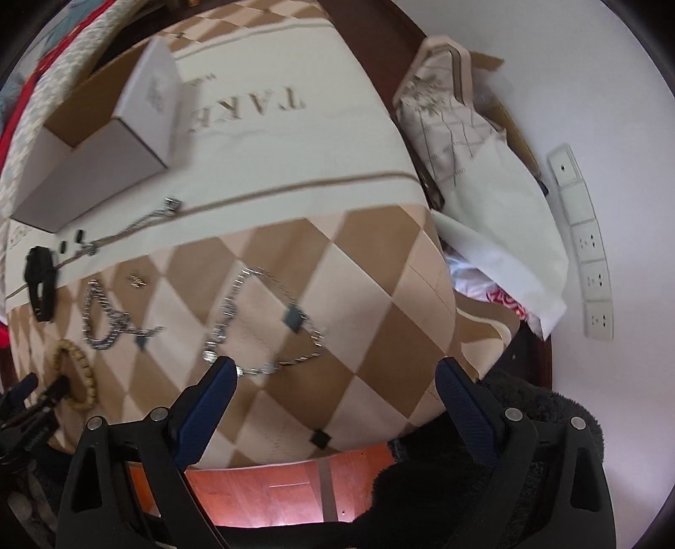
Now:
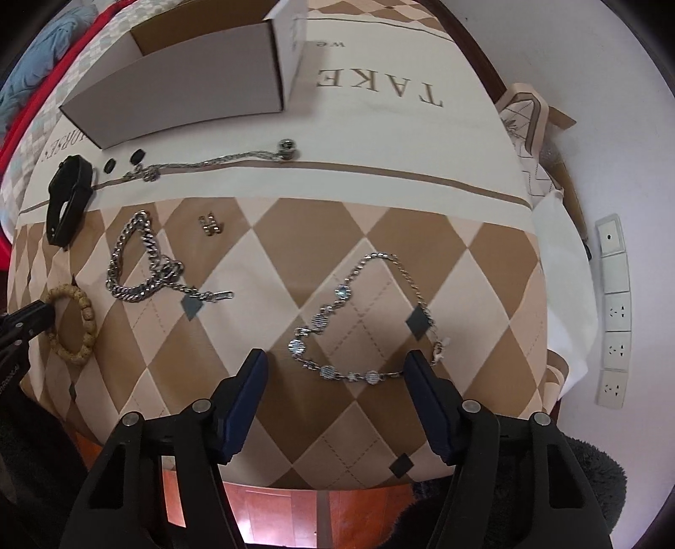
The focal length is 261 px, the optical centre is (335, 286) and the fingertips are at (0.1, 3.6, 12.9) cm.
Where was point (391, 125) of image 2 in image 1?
[253, 148]
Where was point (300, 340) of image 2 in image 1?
[212, 351]
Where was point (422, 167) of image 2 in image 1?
[284, 179]
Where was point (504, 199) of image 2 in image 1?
[375, 179]
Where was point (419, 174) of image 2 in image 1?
[281, 187]
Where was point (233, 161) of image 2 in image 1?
[142, 224]
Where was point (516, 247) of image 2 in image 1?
[390, 224]
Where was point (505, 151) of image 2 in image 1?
[378, 127]
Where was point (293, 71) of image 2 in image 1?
[169, 127]
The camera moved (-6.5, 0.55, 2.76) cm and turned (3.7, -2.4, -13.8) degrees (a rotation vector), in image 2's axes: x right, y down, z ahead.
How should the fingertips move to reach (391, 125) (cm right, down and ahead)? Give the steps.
Match in image 1: (253, 148)
Lens distortion: too large to triangulate
Estimated depth ≈ 14.3 cm
Right of the camera ≈ 3.6 cm
Down from the camera ≈ -10.5 cm
From the fingertips = (right, down, depth) − fingertips = (3.6, -10.5, 14.3) − (0.1, 3.6, 12.9) = (3.5, -14.1, 1.4) cm
Between the fingers? no
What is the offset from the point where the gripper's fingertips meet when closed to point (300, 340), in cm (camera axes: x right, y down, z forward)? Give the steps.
Match in image 1: (212, 351)
Lens distortion: too large to triangulate
Estimated depth ≈ 12.4 cm
Right of the camera = (x − centre x) × depth ÷ focal length = (300 − 335) × 12.4 ÷ 261 = -1.7 cm
Down from the camera = (y − centre y) × depth ÷ focal length = (340 − 286) × 12.4 ÷ 261 = 2.6 cm
From the fingertips = (right, down, depth) − fingertips = (-1.7, 2.6, 12.4) − (0.1, 3.6, 12.9) = (-1.8, -1.0, -0.5) cm
Between the fingers? maybe
